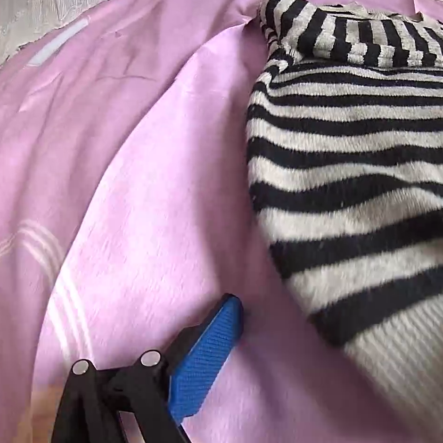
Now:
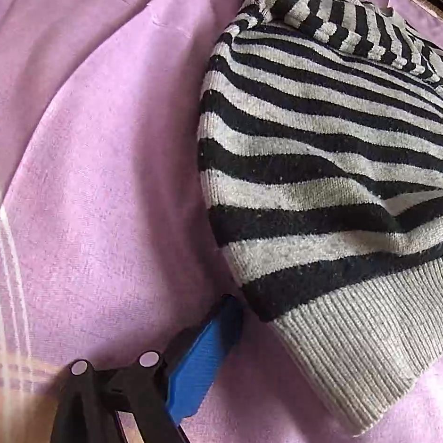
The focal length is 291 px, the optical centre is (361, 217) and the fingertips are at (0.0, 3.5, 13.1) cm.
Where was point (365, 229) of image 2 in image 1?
[439, 237]
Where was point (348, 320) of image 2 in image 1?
[430, 337]
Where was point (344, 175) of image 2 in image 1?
[407, 186]
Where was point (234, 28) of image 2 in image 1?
[265, 75]
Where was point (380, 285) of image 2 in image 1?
out of view
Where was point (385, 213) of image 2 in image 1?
out of view
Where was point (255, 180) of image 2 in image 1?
[315, 211]
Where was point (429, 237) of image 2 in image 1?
out of view
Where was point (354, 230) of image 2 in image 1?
[429, 240]
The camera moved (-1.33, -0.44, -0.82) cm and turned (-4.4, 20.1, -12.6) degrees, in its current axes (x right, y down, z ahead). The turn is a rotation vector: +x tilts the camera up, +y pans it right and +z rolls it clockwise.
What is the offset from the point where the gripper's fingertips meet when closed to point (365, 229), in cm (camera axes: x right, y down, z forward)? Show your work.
Same point in image 1: (439, 237)
Lens distortion: too large to triangulate
Depth ≈ 13.6 cm
Right of the camera = (x − centre x) × depth ÷ focal length = (365 − 361) × 13.6 ÷ 291 = 0.2 cm
Down from the camera = (y − centre y) × depth ÷ focal length = (229 − 217) × 13.6 ÷ 291 = 0.6 cm
Offset = (right, down, depth) − fingertips = (0.2, 0.6, 13.6) − (0.0, 3.5, 13.1) = (0.2, -2.9, 0.5) cm
Between the fingers? no
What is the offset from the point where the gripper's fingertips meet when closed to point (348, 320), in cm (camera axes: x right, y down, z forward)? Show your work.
Same point in image 1: (430, 337)
Lens distortion: noticeable, but triangulation still works here
With the camera's turn undone = (430, 337) rotated by (4.4, -20.1, 12.6) degrees = (302, 312)
Shift in x = 302 − 348 = -46 px
Pixels from centre = 302 − 361 = -59 px
Depth = (focal length × move right − pixels from centre × move ahead) ÷ shift = (291 × (-1.33) − (-59) × (-0.82)) ÷ (-46) = (-387.03 − 48.38) ÷ (-46) = -435.41 ÷ (-46) = 9.5 cm
Right of the camera ≈ -0.5 cm
Down from the camera ≈ 3.5 cm
Offset = (right, down, depth) − fingertips = (-0.5, 3.5, 9.5) − (0.0, 3.5, 13.1) = (-0.5, 0.0, -3.6) cm
Between the fingers? maybe
